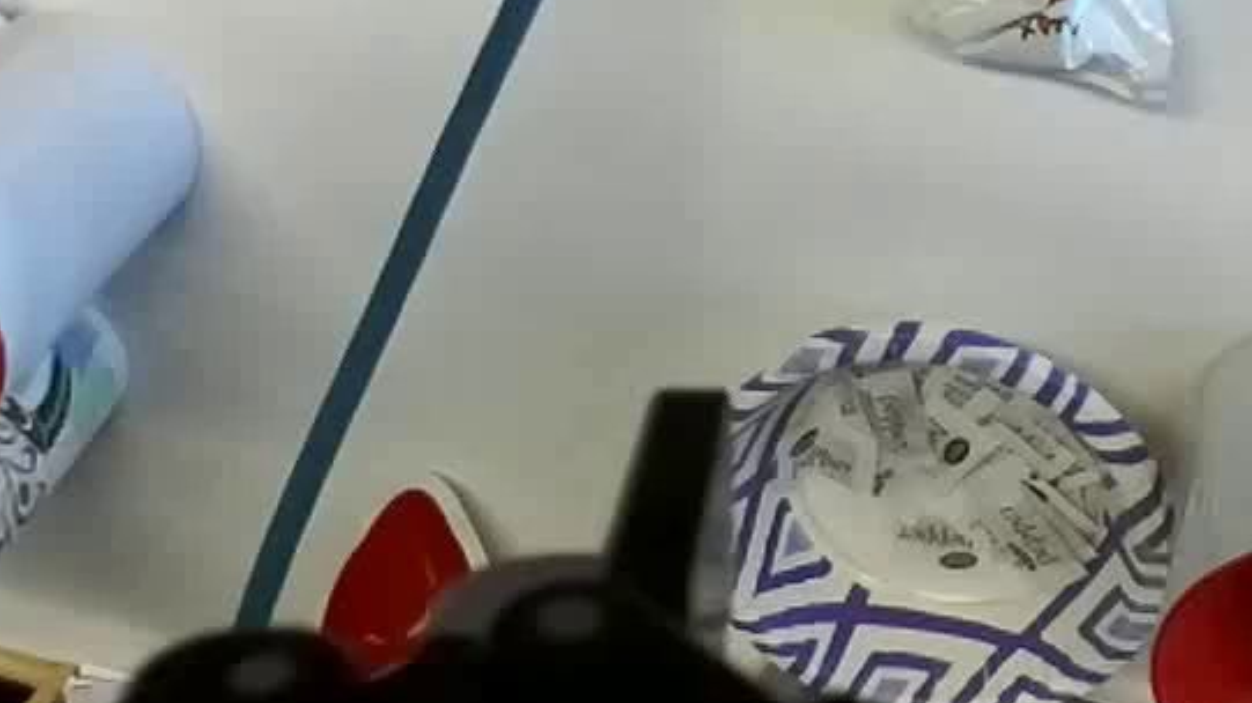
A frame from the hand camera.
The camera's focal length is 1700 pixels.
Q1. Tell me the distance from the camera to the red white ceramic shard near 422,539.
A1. 58.1 centimeters

